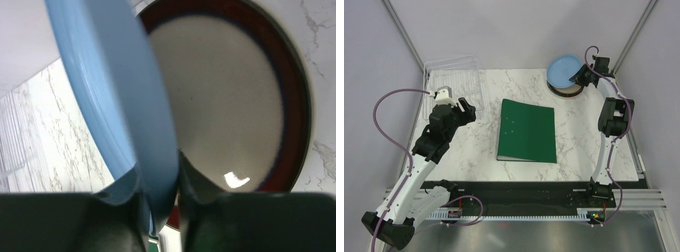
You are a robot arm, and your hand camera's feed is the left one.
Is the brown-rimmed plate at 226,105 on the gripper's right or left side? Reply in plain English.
Compared with the jaws, the brown-rimmed plate at 226,105 is off to the right.
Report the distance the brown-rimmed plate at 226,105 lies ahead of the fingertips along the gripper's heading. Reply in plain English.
The approach depth from the fingertips to the brown-rimmed plate at 226,105 is about 2.1 in.
